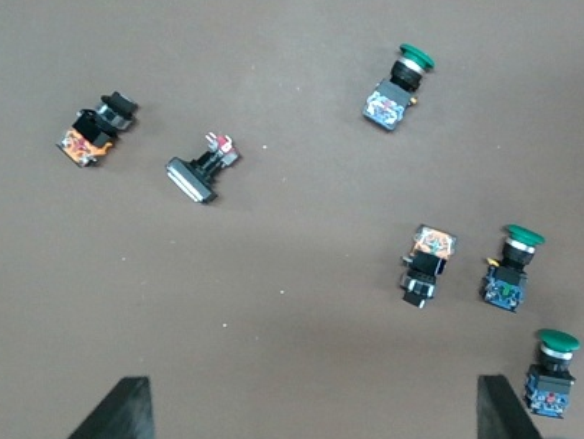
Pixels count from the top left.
Compute the depth of point x=337, y=243 in camera coordinates.
A. 0.847 m
B. 0.361 m
C. 0.236 m
D. 0.553 m
Answer:
D
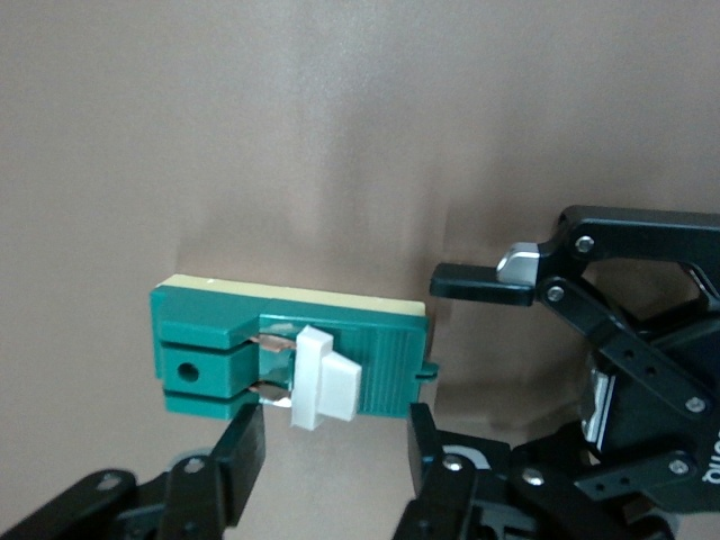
Compute the depth of point x=680, y=150 in camera coordinates.
A. 0.165 m
B. 0.047 m
C. 0.088 m
Answer:
A
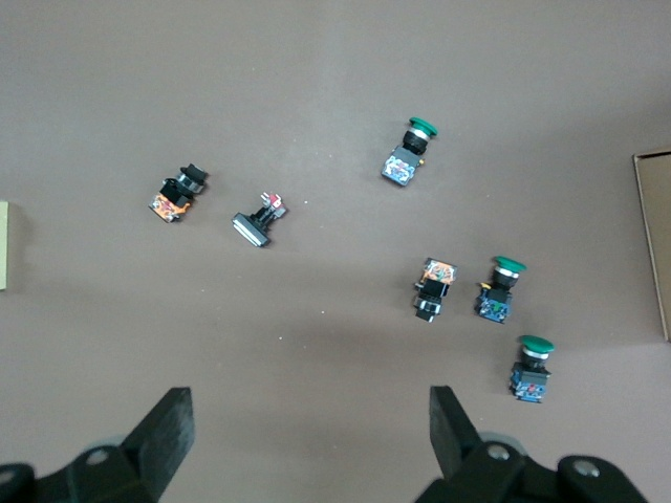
Compute the depth of point x=136, y=266 in camera coordinates.
A. 0.367 m
B. 0.541 m
C. 0.798 m
Answer:
B
